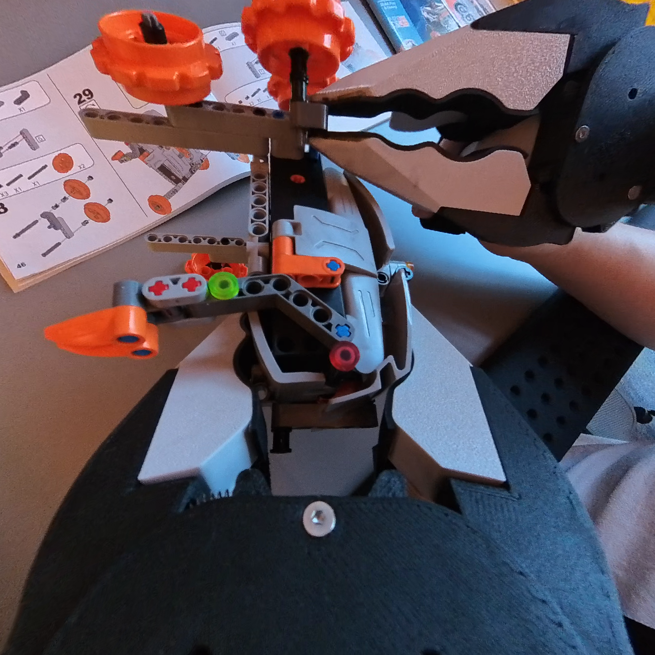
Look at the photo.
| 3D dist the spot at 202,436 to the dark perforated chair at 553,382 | 28.6 centimeters |
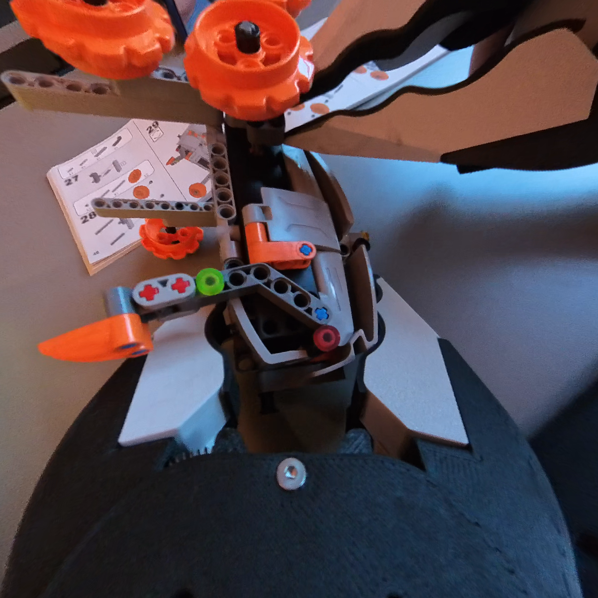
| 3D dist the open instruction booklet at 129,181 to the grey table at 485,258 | 27.3 centimeters |
